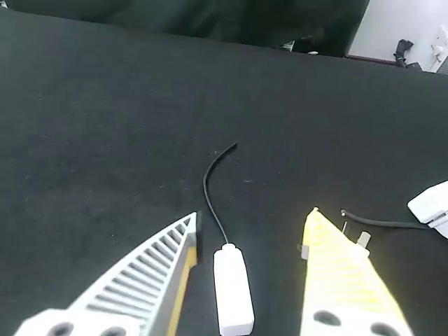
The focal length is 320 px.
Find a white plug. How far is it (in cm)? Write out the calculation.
Position in the image: (234, 301)
Opposite edges: (215, 291), (248, 288)
Span in pixels = √((248 − 215)² + (291 − 288)²) = 33 px
Real span ≈ 2.0 cm
Distance from the camera = focal length × real span ÷ span in pixels = 320 × 2.0 ÷ 33 = 19.4 cm
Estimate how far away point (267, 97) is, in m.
0.34
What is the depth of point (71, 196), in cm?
25.5
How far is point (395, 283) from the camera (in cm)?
22.9
